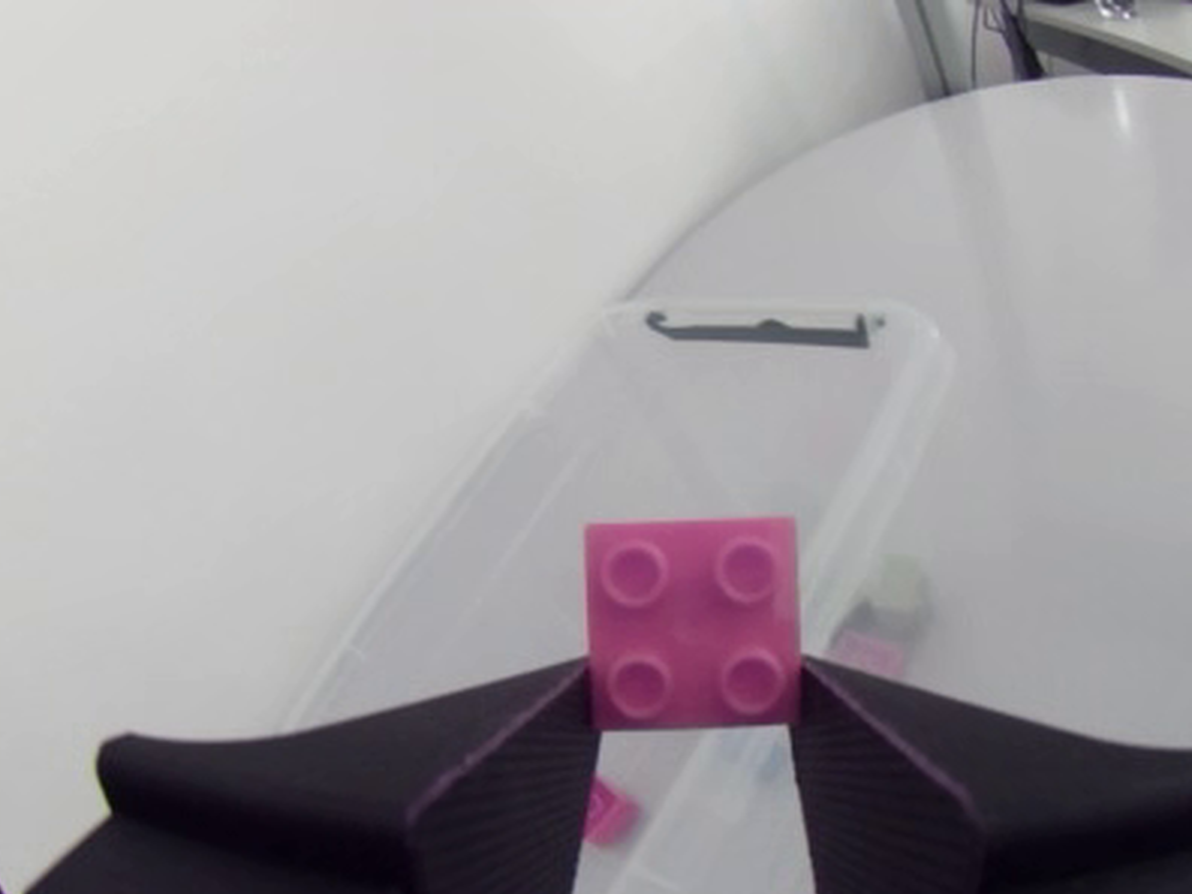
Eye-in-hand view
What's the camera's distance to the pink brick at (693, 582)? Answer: 9.7 cm
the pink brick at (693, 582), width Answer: 3.0 cm
